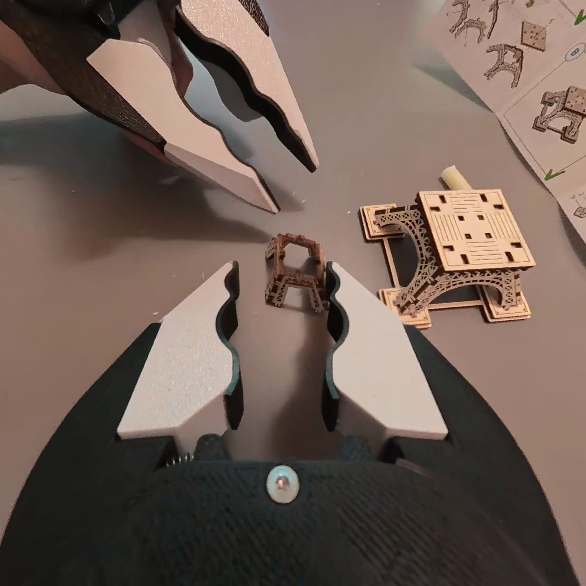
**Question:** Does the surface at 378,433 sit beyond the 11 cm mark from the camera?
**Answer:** No

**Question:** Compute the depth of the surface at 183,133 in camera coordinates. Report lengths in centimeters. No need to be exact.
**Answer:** 13 cm

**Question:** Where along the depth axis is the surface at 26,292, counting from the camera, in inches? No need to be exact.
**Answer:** 6 in

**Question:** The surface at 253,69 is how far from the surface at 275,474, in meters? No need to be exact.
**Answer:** 0.16 m

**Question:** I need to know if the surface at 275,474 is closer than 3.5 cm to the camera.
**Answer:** No

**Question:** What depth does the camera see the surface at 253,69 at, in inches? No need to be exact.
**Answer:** 5 in

